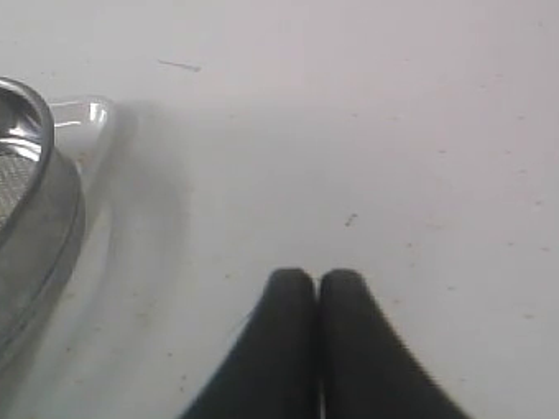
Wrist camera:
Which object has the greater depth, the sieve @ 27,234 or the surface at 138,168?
surface at 138,168
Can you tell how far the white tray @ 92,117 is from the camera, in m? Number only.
0.454
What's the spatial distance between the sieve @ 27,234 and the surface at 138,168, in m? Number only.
0.111
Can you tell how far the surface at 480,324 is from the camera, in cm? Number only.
30.3
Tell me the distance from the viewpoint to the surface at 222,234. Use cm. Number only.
37.4
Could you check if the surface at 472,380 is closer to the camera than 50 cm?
Yes.
